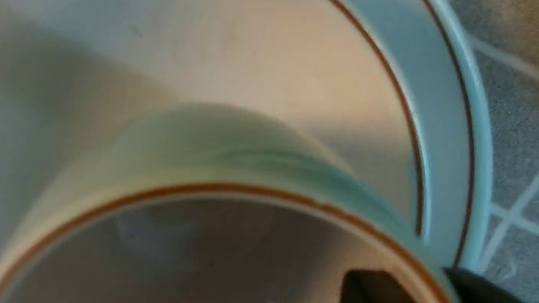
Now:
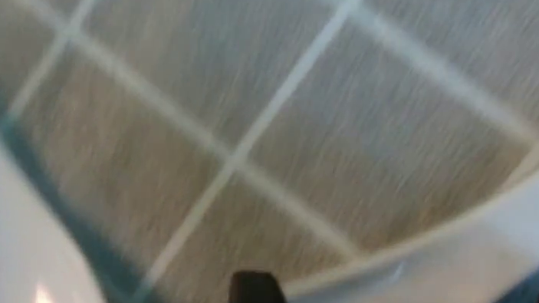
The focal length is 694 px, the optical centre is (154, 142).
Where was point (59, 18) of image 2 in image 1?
out of view
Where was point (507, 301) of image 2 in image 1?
out of view
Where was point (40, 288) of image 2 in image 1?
out of view
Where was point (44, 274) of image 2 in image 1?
out of view
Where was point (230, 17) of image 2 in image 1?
out of view
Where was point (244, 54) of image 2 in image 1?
out of view
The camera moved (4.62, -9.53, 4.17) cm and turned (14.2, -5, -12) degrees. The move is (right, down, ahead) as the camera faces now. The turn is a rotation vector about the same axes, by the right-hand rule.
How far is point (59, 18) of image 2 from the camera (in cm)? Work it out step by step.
In image 1: out of view, so can't triangulate
Depth ≈ 16.0 cm
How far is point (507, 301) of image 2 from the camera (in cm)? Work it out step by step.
In image 1: out of view, so can't triangulate
Depth ≈ 14.0 cm
